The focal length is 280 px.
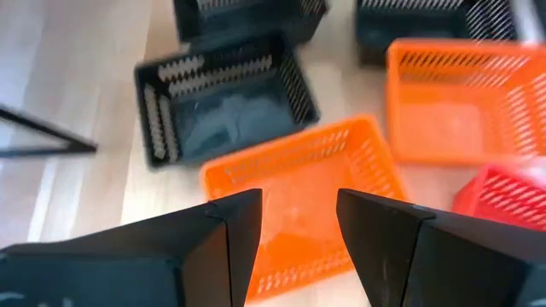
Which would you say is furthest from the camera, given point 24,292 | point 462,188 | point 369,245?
point 462,188

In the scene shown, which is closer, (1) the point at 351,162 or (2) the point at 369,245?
(2) the point at 369,245

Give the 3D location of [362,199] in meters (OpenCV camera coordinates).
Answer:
(0.028, 0.014, 0.089)

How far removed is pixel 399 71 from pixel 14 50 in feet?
1.58

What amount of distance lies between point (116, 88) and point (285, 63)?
207 mm

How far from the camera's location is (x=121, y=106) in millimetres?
325

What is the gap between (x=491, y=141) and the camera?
11.62 inches

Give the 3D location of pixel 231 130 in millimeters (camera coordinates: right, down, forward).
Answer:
(-49, -29, 311)

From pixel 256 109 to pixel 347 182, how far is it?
0.427 feet

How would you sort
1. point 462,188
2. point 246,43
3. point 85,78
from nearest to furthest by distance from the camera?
point 462,188, point 246,43, point 85,78

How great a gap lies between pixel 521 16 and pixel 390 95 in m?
0.22

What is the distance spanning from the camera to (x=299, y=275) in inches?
9.14

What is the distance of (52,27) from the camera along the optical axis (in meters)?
0.37

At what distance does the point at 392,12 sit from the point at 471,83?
5.12 inches

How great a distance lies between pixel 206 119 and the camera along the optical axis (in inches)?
12.44

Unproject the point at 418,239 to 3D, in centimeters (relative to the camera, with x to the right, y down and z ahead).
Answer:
(3.2, 1.9, 6.2)

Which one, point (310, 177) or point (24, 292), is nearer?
point (24, 292)

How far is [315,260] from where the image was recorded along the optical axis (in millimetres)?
261

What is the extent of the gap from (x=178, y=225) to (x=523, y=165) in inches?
11.44

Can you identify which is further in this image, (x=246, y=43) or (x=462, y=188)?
(x=246, y=43)

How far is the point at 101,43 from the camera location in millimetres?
354

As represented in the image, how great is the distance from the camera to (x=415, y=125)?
0.30 meters

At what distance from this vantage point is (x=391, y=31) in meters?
0.34
